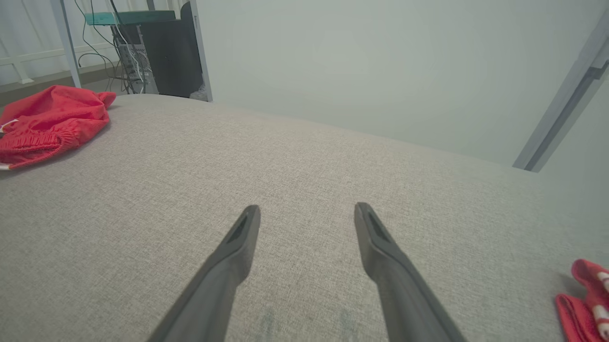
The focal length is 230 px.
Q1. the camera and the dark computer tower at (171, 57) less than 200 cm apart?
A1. yes

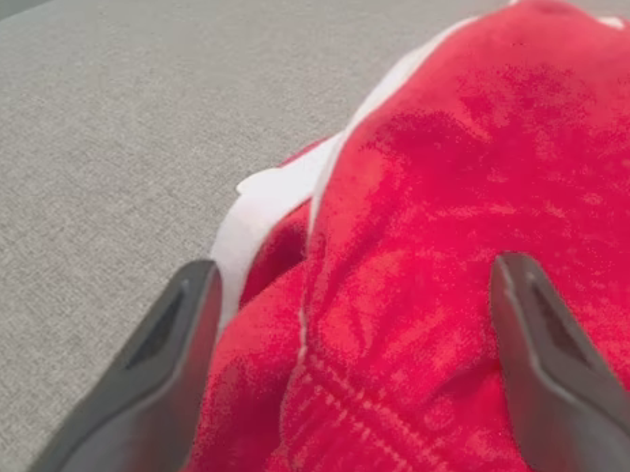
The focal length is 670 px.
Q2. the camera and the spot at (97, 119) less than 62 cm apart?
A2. yes

